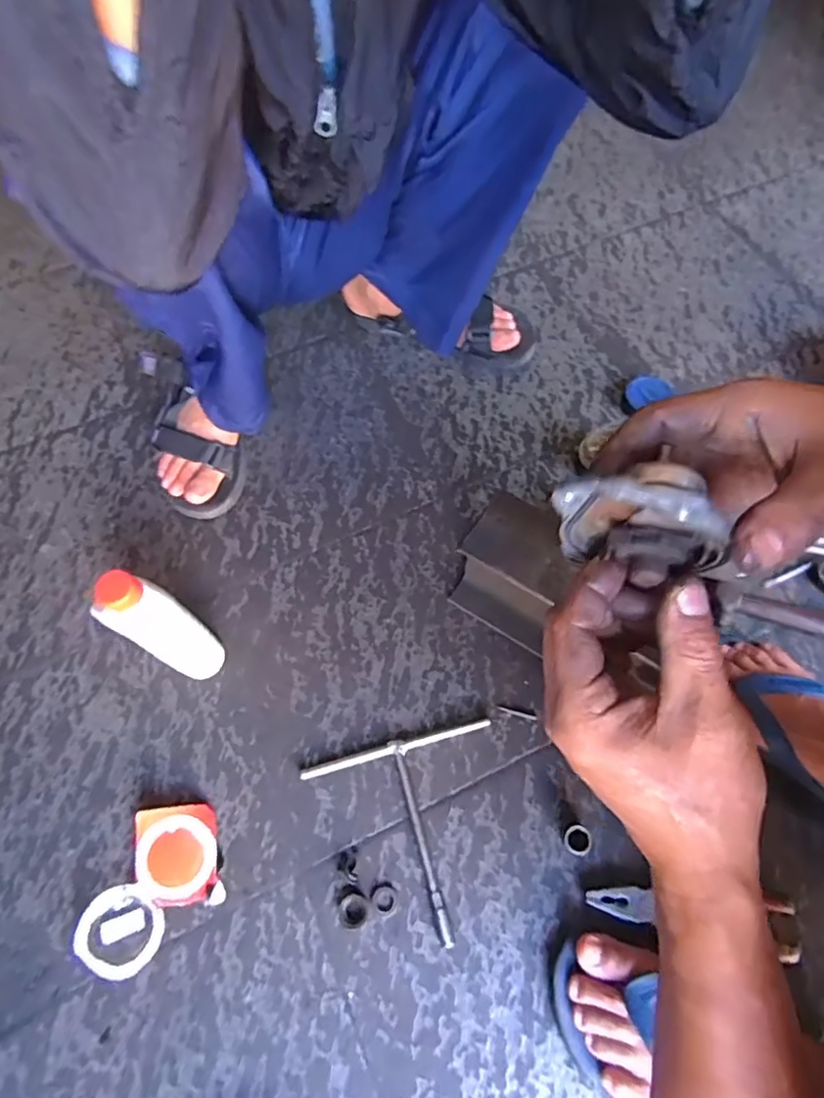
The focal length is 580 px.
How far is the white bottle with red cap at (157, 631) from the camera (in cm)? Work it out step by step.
Edges: (95, 583), (223, 665)
Physical size ≈ 13.9 cm
Apparent size = √((223 - 95)² + (665 - 583)²) = 152 px
Depth = focal length · physical size / apparent size = 580 · 13.9 / 152 = 53.0 cm
